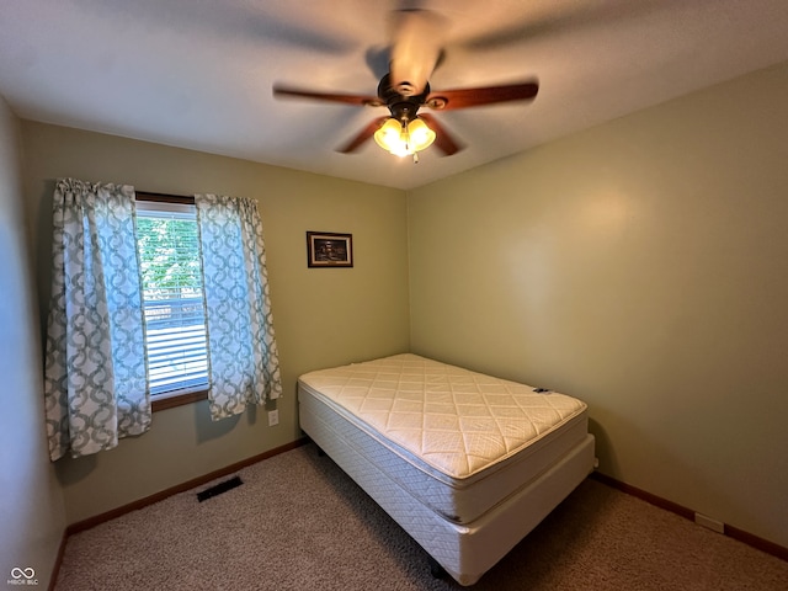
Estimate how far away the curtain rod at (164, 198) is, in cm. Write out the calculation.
Endpoints: (135, 195), (194, 201)
Actual size ≈ 38.6 cm
Apparent size = √((194 - 135)² + (201 - 195)²) = 59 px
Focal length ≈ 320 px
Distance = focal length · actual size / apparent size = 320 · 38.6 / 59 = 209.4 cm
